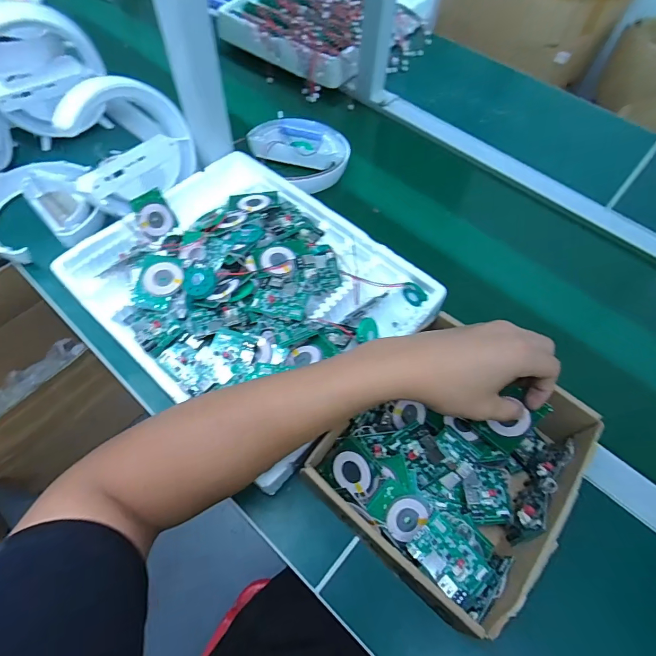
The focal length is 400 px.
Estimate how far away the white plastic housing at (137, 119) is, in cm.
46.8
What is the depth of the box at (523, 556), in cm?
37.1
